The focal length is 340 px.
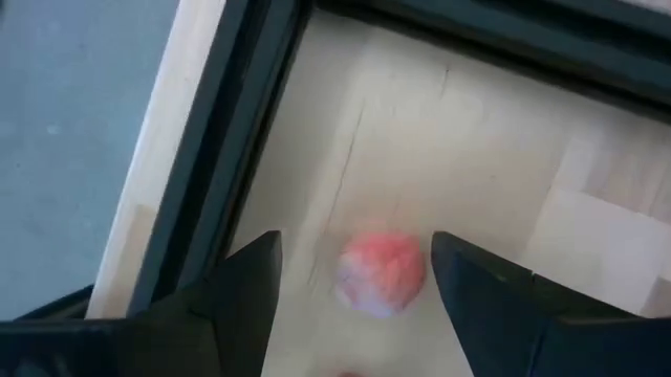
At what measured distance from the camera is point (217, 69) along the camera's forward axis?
0.096m

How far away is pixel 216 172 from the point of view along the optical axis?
0.101 m

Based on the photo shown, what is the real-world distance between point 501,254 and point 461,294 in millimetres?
38

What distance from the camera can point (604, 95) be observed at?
0.356ft

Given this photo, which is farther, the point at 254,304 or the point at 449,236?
the point at 449,236

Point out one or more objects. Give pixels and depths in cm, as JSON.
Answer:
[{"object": "pink strawberry", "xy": [383, 271], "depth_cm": 11.4}, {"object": "dark frame rail", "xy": [225, 126], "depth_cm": 10.1}]

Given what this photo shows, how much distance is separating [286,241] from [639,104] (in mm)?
123

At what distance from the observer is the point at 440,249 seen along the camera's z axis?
0.102 m

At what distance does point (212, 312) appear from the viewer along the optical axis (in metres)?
0.060

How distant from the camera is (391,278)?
114 mm

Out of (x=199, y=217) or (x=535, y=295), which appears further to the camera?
(x=199, y=217)

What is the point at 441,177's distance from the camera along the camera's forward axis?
118 mm

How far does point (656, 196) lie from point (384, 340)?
103mm

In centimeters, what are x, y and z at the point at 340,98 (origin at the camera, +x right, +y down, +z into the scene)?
(0.2, -3.1, 11.9)

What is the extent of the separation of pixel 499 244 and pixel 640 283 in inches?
1.89

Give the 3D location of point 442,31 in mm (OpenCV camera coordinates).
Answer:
(34, -49, 106)

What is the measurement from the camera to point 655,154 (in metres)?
0.111
